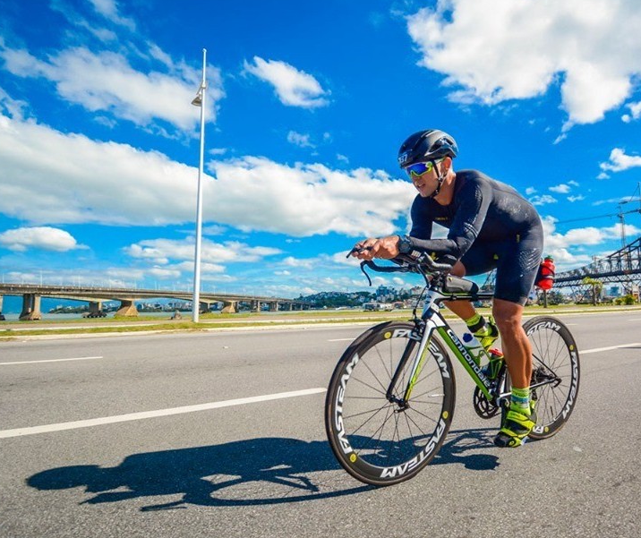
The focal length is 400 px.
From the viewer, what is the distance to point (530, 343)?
2.92m

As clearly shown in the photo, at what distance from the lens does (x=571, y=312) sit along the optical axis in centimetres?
2641

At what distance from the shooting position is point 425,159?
98.5 inches

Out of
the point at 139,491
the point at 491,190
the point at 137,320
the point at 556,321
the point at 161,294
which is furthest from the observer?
the point at 161,294

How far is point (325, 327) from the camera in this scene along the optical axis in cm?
1644

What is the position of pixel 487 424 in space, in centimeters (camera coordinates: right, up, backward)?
(133, -124, -324)

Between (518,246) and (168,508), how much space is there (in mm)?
2629

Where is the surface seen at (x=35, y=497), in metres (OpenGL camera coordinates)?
(-1.41, -1.13, -1.99)

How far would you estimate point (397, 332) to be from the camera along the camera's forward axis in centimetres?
227

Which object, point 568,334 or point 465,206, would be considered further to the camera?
point 568,334

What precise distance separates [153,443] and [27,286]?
7286cm

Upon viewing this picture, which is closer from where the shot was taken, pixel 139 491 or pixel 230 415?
pixel 139 491

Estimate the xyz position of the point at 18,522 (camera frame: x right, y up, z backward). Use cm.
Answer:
(-132, -111, -176)

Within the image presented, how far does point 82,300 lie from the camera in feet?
232

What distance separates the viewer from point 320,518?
5.98ft

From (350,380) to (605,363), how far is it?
576 cm

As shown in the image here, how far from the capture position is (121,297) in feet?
237

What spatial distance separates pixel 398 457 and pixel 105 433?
2146 millimetres

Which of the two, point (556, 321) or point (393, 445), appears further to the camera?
point (556, 321)

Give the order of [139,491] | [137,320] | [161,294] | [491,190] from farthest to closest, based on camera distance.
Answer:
[161,294] → [137,320] → [491,190] → [139,491]

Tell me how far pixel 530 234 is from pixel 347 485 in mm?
2050

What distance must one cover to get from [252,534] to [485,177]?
91.9 inches

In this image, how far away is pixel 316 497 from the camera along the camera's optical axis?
6.65ft
